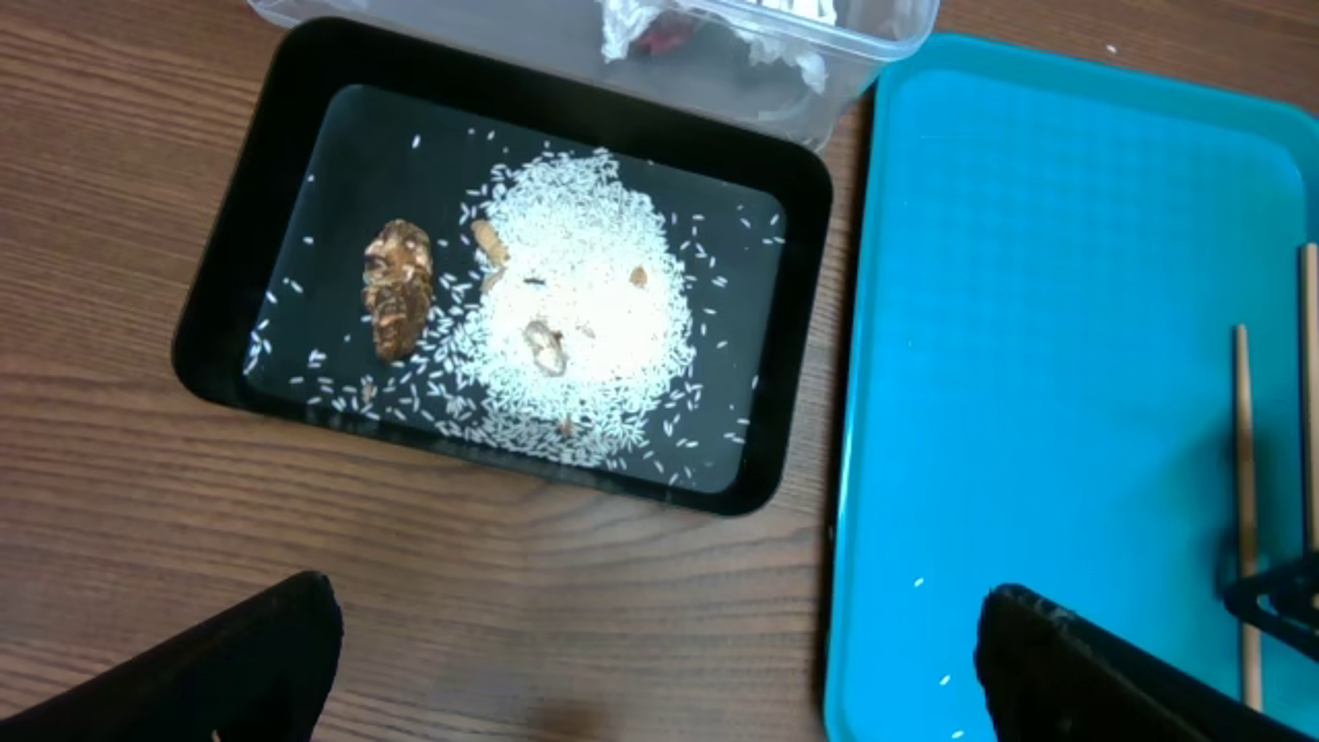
> I need the black tray @ (359, 81) at the teal tray @ (1093, 203). Do I move it left or right in the picture?
right
> in the photo, does the black tray @ (359, 81) have to go down or up to get to the teal tray @ (1093, 203)?
down
> Is the black tray @ (359, 81) too wide to fit in a gripper that opens to 0.1 m?
yes
